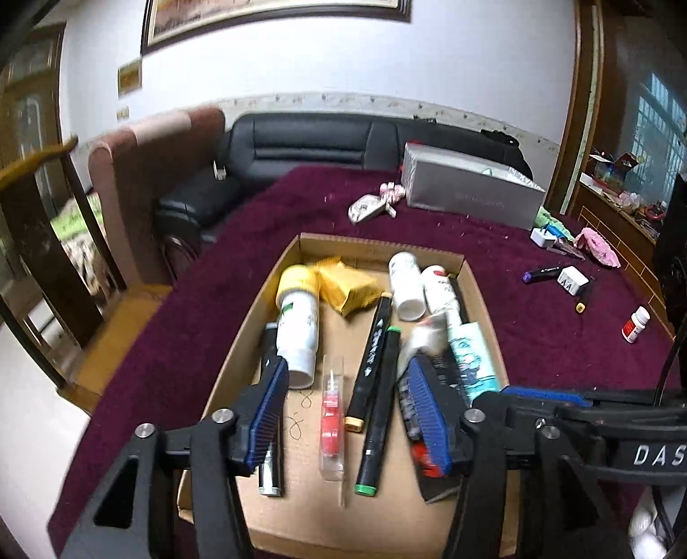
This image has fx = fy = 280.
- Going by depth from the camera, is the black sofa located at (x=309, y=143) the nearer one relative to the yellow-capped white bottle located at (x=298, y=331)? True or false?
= false
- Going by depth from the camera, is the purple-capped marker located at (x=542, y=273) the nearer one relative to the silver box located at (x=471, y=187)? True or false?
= true
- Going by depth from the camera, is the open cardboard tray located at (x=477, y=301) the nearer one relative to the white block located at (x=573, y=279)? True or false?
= true
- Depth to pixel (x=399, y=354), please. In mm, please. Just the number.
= 209
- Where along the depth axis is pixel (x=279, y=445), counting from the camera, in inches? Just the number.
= 6.1
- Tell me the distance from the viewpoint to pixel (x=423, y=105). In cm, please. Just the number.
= 137.4
